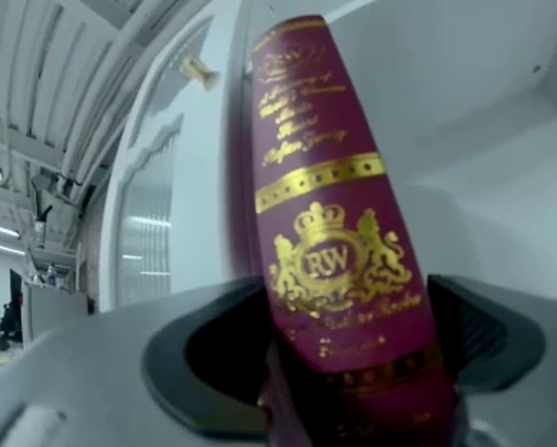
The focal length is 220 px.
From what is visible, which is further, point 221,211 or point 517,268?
point 517,268

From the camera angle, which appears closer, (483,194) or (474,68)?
(474,68)

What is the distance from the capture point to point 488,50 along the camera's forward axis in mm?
108

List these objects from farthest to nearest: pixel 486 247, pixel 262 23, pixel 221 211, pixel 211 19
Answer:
pixel 211 19, pixel 262 23, pixel 486 247, pixel 221 211

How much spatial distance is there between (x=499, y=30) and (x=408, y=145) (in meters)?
0.206

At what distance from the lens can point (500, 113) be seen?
18.2 centimetres

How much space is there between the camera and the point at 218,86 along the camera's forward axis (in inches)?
6.17

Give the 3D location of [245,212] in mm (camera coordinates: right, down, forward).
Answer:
(-20, -6, 134)

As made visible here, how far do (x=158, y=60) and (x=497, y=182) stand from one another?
656mm

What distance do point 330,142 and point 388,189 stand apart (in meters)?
0.031

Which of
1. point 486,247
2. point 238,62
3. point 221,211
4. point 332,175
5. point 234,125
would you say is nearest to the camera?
point 332,175

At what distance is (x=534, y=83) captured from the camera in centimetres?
12.7

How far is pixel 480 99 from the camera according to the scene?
17.9cm

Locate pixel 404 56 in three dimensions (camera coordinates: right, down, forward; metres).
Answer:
(0.109, -0.154, 0.138)

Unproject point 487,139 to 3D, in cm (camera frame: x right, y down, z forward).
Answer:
(29.4, -11.0, 19.9)

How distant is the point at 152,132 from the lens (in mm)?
233

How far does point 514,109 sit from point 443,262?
26.7 centimetres

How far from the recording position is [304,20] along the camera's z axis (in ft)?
0.299

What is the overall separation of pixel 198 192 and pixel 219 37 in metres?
0.185

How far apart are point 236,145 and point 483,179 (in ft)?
1.017

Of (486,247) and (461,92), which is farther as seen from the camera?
(486,247)

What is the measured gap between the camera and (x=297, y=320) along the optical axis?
0.084 metres

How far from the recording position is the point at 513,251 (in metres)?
0.177
